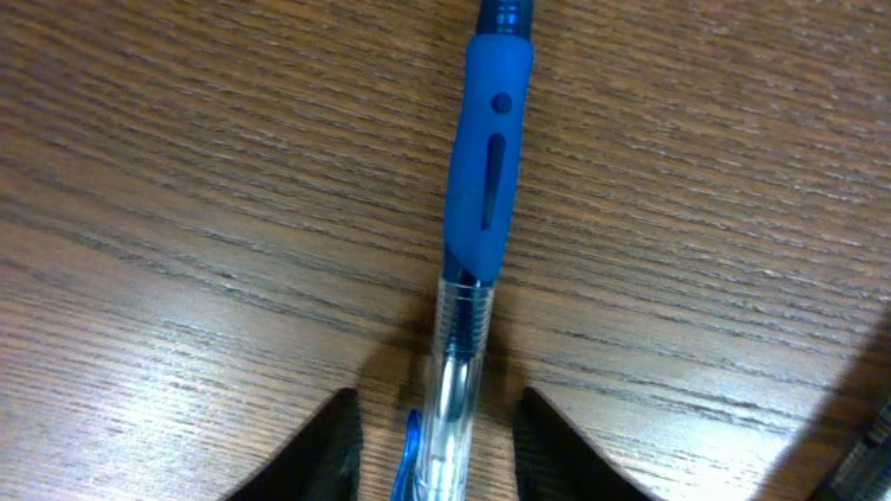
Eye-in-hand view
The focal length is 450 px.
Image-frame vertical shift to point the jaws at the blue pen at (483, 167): Up
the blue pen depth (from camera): 7.3 centimetres
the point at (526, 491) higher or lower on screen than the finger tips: Lower
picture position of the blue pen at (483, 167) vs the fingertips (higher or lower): Higher
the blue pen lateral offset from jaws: Right: 0.7 centimetres
